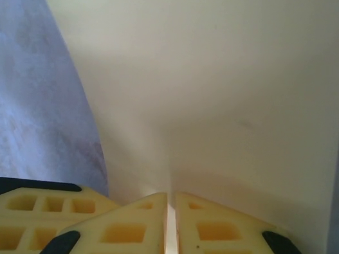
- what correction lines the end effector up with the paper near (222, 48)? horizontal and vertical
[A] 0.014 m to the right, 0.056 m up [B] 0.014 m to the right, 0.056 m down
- [A] 0.014 m to the right, 0.056 m up
